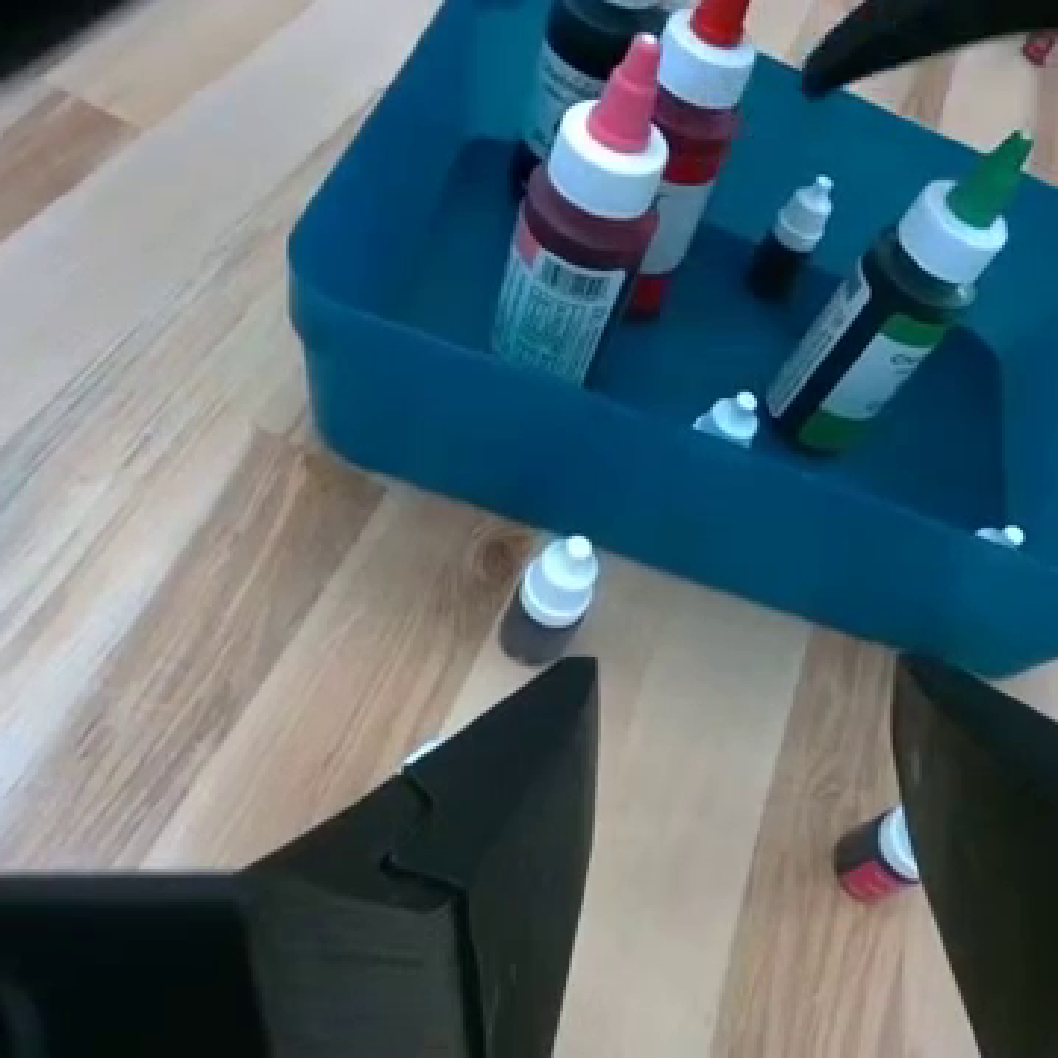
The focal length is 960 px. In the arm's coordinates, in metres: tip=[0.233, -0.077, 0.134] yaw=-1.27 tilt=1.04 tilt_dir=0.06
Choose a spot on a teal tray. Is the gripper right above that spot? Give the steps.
Teal tray: pixel (605, 484)
Where the gripper would land: (470, 969)
Offset right in the picture ≈ 0.012 m
Offset up in the picture ≈ 0.113 m
Picture right, in the arm's axes = (cos(yaw), sin(yaw)) = (cos(-1.27), sin(-1.27)) = (0.296, -0.955)
Picture up, in the arm's axes = (-sin(yaw), cos(yaw)) = (0.955, 0.296)
Move = offset right × picture right + offset up × picture up = 0.012 × (0.296, -0.955) + 0.113 × (0.955, 0.296) = (0.111, 0.022) m
Goal = tip + move = (0.233, -0.077) + (0.111, 0.022) = (0.344, -0.055) m
Distance to move = √(0.111² + 0.022²) = 0.113 m
Lined up (within 0.02 m)? 0.113 ≥ 0.02, so no
